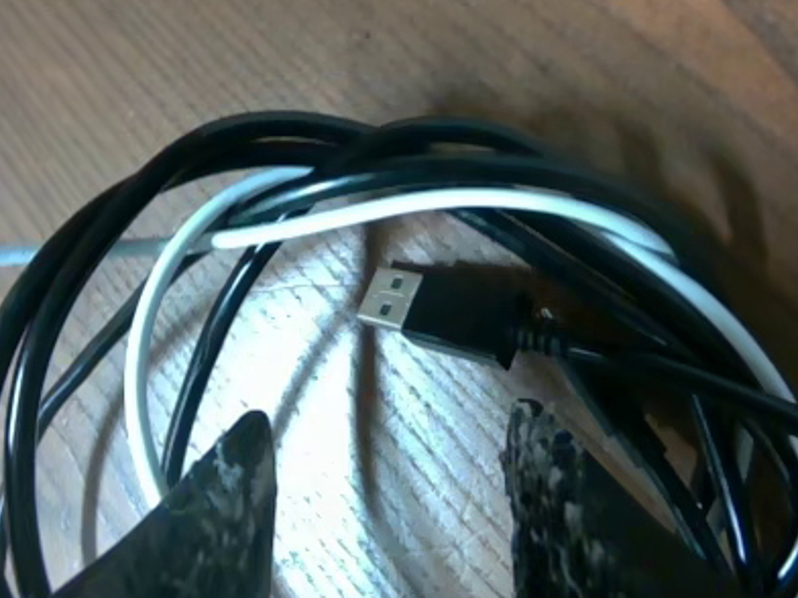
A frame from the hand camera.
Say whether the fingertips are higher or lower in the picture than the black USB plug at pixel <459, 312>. lower
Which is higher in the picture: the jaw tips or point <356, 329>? point <356, 329>
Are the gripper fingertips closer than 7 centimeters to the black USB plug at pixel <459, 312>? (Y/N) Y
